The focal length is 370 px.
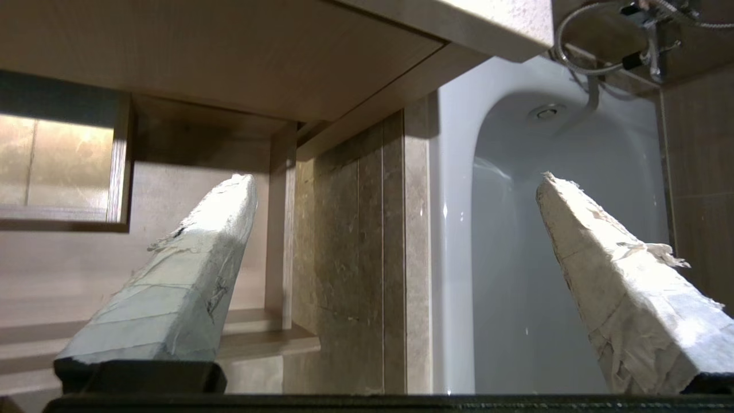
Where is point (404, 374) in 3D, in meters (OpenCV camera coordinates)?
(0.050, 0.238, 0.523)

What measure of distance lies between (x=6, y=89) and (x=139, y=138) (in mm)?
172

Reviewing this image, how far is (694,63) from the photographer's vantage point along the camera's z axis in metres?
0.926

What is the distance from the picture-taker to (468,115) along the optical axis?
1.977 feet

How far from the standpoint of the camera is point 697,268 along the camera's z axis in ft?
3.054

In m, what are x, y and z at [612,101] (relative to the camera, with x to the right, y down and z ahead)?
(0.565, -0.245, 0.851)

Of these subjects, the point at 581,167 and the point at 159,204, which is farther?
the point at 581,167

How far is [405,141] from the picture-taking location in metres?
0.555

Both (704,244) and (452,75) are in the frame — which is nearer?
(452,75)

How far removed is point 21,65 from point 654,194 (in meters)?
1.219

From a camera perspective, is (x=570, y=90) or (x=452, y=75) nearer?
(x=452, y=75)

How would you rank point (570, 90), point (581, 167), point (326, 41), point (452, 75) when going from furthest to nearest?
point (581, 167), point (570, 90), point (452, 75), point (326, 41)

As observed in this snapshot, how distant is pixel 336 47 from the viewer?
1.164 ft

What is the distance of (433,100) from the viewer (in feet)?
1.858

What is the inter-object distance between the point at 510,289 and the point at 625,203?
1.231 ft

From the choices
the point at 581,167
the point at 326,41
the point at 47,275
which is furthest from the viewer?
the point at 581,167

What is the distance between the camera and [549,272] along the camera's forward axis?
1060 millimetres

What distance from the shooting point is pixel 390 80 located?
1.440 ft

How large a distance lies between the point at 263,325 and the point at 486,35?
54.2 centimetres

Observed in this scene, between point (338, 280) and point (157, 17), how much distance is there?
529 millimetres

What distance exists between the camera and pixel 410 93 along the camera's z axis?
482 mm

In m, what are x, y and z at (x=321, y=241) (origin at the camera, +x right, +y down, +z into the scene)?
(-0.104, 0.074, 0.799)

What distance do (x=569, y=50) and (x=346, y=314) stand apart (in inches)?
29.86
